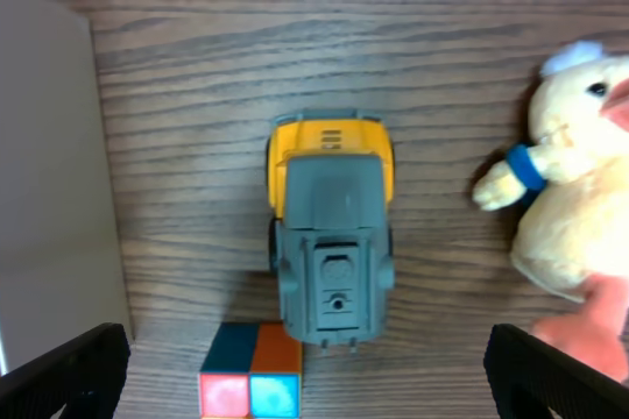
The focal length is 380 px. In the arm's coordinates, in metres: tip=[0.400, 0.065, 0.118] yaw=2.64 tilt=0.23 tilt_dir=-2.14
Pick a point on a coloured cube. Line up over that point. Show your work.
Coloured cube: pixel (251, 370)
Spot straight below the gripper: (299, 267)
Gap right in the image ≈ -0.025 m
Gap up in the image ≈ -0.061 m
Image right, in the arm's axes = (cos(yaw), sin(yaw)) = (cos(2.64), sin(2.64)) = (-0.877, 0.481)
Image up, in the arm's axes = (-sin(yaw), cos(yaw)) = (-0.481, -0.877)
Move = gap right * image right + gap up * image up = -0.025 * (-0.877, 0.481) + (-0.061) * (-0.481, -0.877) = (0.051, 0.041) m
Target = tip + move = (0.400, 0.065) + (0.051, 0.041) = (0.451, 0.106) m
Distance to move = sqrt(0.051^2 + 0.041^2) = 0.065 m
Already lined up (within 0.02 m)? 0.065 >= 0.02, so no
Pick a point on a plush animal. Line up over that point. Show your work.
Plush animal: pixel (595, 251)
Spot straight below the gripper: (299, 267)
Gap right in the image ≈ 0.120 m
Gap up in the image ≈ 0.006 m
Image right, in the arm's axes = (cos(yaw), sin(yaw)) = (cos(2.64), sin(2.64)) = (-0.877, 0.481)
Image up, in the arm's axes = (-sin(yaw), cos(yaw)) = (-0.481, -0.877)
Move = gap right * image right + gap up * image up = 0.120 * (-0.877, 0.481) + 0.006 * (-0.481, -0.877) = (-0.108, 0.052) m
Target = tip + move = (0.400, 0.065) + (-0.108, 0.052) = (0.292, 0.117) m
Distance to move = sqrt((-0.108)^2 + 0.052^2) = 0.120 m
Already lined up (within 0.02 m)? 0.120 >= 0.02, so no
